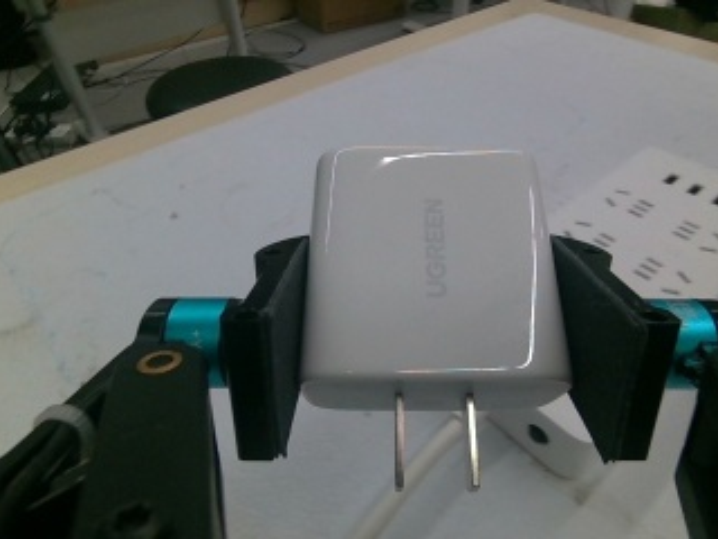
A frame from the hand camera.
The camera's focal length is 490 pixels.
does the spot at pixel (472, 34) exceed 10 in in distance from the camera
Yes.

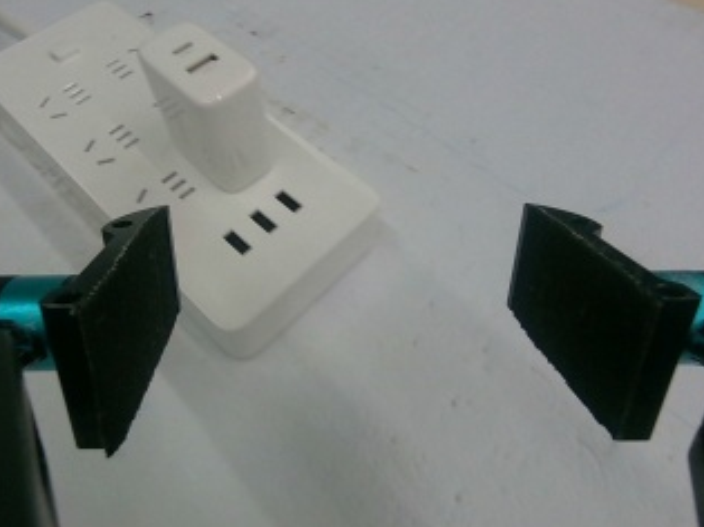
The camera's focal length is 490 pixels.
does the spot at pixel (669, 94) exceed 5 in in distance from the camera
Yes.

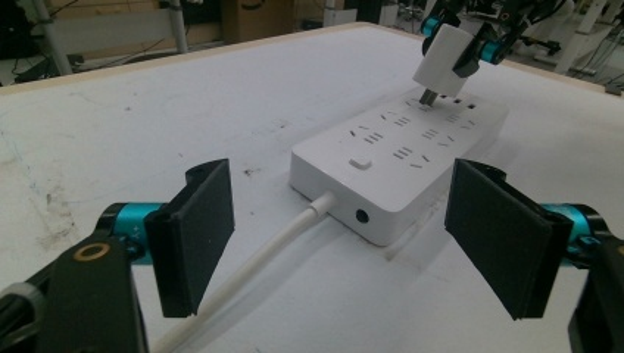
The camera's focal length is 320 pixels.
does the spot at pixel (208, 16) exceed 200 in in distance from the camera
No.

